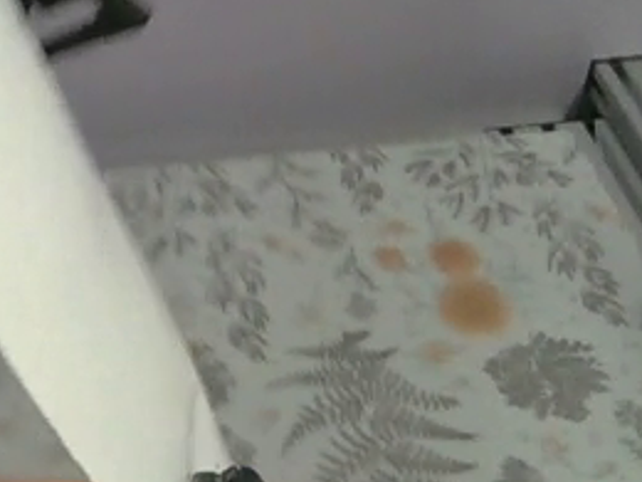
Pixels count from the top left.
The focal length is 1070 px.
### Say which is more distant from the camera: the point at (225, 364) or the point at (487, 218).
The point at (487, 218).

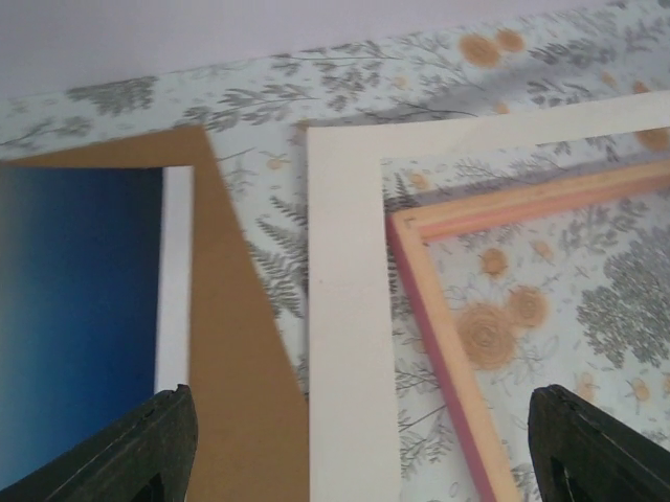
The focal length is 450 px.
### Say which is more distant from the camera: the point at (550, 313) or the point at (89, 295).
The point at (550, 313).

